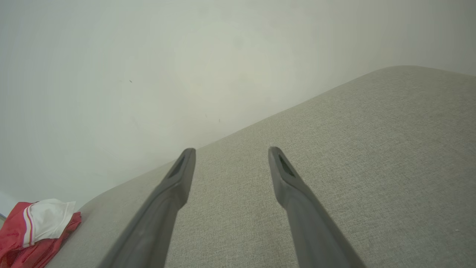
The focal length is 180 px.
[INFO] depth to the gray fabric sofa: 21.1 centimeters
